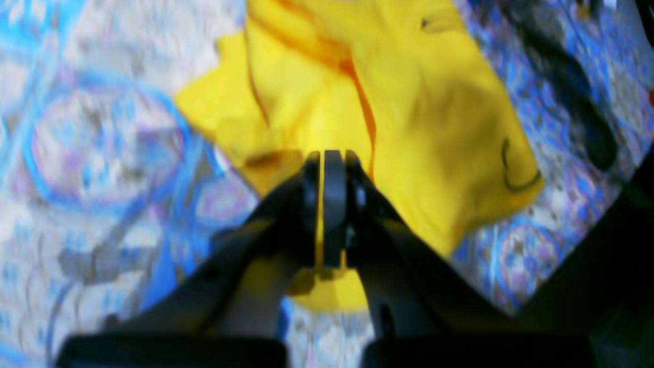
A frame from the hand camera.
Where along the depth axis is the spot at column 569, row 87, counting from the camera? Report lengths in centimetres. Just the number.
32.2
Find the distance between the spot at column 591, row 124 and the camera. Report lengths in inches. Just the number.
12.9
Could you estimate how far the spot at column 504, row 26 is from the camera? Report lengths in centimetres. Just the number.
30.1
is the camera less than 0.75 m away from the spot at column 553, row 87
Yep
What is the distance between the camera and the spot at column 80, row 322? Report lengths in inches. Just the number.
6.0
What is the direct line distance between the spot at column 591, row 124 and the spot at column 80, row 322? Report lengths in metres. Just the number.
0.505
